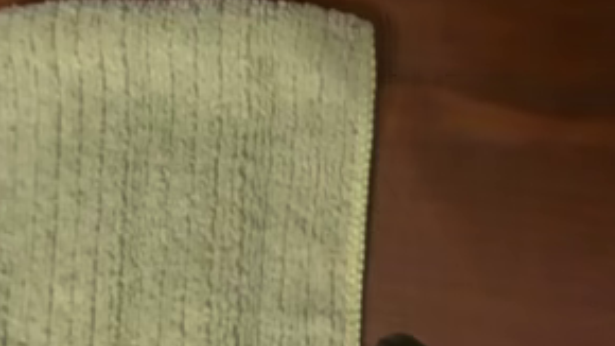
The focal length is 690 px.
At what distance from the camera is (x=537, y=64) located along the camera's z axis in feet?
0.67

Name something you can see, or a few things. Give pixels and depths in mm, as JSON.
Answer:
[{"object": "cloth", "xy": [28, 226], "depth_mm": 209}]

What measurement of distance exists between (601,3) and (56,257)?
174 millimetres

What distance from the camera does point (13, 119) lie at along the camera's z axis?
0.21m

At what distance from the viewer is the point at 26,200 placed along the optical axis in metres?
0.21

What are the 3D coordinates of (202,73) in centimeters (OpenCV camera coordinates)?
(-3.2, -3.1, 20.8)

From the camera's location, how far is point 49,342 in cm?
20.7

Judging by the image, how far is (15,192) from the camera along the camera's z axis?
20.9cm

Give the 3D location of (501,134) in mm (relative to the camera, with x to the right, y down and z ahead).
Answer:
(53, -11, 205)

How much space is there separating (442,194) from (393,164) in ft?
0.05

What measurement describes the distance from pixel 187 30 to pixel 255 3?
0.073 feet

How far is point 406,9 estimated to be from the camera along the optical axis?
8.17 inches

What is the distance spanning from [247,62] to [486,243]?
0.09 m

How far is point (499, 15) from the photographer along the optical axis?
20.6 centimetres

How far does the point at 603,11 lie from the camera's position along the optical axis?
20.5cm
